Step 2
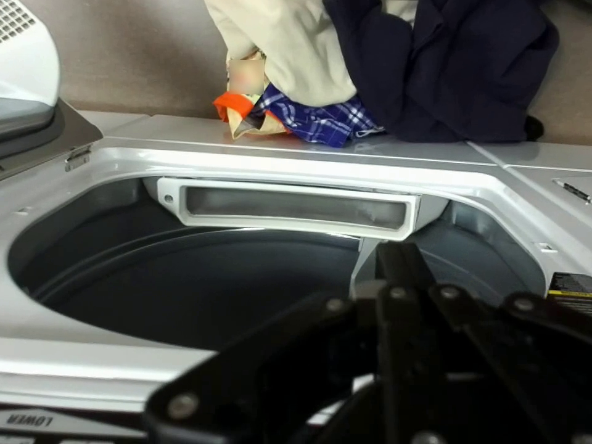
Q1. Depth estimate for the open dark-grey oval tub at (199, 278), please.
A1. 0.837 m

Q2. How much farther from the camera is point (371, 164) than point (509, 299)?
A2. 0.600 m

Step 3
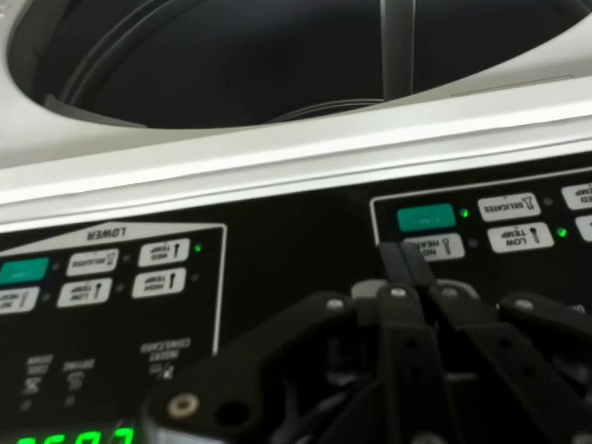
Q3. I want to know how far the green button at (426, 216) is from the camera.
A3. 0.197 m

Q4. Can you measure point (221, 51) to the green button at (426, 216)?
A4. 0.696 m

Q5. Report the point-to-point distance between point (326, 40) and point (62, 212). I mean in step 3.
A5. 0.689 m

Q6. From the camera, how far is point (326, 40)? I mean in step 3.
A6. 0.821 m

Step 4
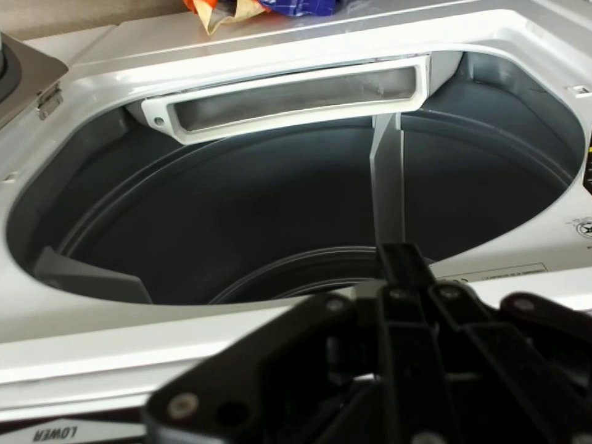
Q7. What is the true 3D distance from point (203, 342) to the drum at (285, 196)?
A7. 0.647 m

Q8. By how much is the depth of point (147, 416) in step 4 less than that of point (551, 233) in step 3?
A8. 0.100 m

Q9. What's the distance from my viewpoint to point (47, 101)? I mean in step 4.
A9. 0.569 m

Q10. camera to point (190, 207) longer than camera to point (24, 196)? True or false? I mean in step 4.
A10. true

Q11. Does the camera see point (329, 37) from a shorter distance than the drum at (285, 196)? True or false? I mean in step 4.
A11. true

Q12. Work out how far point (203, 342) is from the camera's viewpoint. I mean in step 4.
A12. 0.233 m

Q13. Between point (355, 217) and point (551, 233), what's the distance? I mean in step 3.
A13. 0.081 m

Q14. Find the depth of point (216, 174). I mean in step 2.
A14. 0.699 m

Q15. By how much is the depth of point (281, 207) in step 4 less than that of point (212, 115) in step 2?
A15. 0.159 m

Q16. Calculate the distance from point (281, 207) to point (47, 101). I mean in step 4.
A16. 0.435 m

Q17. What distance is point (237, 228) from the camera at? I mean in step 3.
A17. 0.212 m

